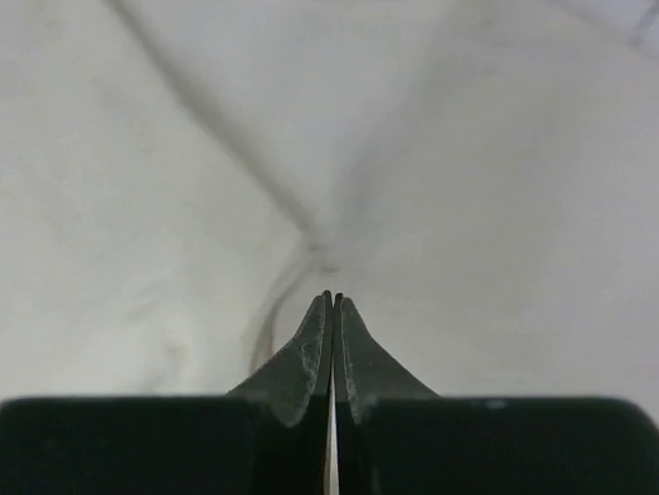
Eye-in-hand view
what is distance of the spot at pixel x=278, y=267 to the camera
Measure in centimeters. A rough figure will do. about 18 cm
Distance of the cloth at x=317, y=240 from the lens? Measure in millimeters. about 173 mm
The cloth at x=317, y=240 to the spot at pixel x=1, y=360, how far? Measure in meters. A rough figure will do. about 0.12 m
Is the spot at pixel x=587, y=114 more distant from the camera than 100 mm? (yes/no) yes
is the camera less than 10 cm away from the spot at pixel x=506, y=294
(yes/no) no
